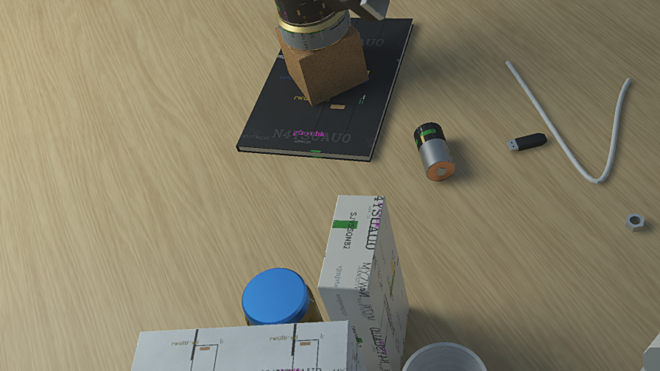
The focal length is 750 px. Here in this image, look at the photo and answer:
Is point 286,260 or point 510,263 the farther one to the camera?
point 286,260

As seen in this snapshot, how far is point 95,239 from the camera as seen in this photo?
0.871 metres

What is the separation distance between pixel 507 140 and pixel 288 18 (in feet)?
0.928

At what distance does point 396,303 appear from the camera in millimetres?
665

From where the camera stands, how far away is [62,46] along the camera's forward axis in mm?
1139

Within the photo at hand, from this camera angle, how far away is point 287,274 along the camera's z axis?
2.105ft

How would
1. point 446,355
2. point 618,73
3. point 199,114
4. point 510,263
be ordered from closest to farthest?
point 446,355 → point 510,263 → point 618,73 → point 199,114

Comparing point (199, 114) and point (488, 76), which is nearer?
point (488, 76)

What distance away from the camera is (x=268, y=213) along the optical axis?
84.5cm

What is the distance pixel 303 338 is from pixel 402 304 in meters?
0.218

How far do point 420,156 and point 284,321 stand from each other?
0.969 feet

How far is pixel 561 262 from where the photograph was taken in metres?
0.731

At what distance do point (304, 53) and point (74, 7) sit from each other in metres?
0.519

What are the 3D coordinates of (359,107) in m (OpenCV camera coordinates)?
(0.035, -0.095, 0.911)

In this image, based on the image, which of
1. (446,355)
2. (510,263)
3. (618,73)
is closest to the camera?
(446,355)

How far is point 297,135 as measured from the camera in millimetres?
900

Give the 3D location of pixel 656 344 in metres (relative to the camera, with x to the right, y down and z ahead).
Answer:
(0.222, 0.108, 0.509)

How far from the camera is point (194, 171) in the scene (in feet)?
2.986

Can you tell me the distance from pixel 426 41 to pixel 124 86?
421 millimetres

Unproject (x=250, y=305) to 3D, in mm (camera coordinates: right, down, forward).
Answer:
(-66, 100, 629)

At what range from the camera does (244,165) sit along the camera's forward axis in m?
0.900

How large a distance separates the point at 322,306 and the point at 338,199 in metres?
0.180
